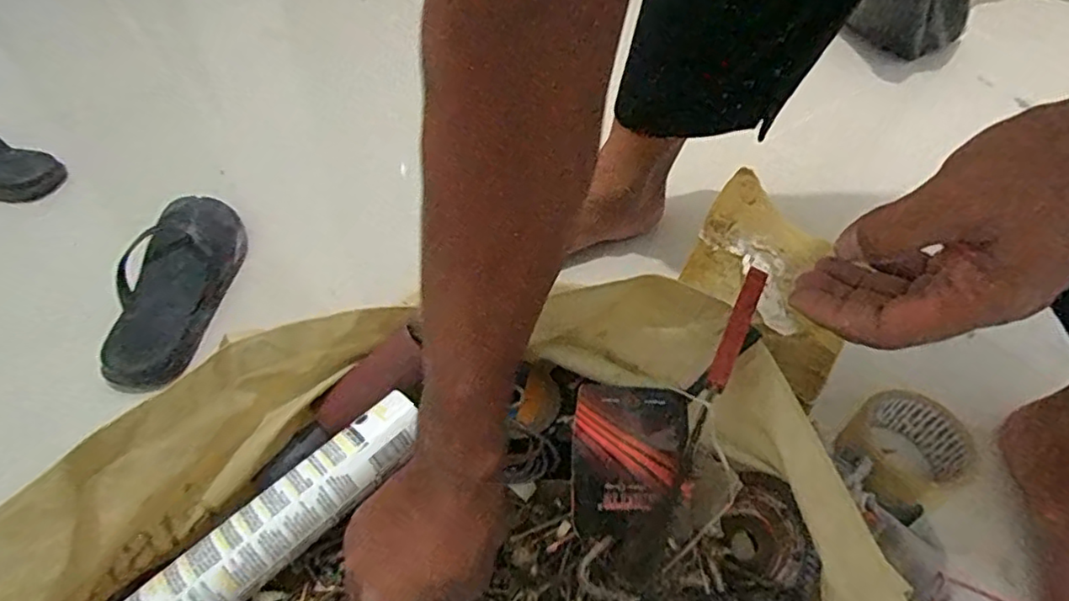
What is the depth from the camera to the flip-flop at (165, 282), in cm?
60.6
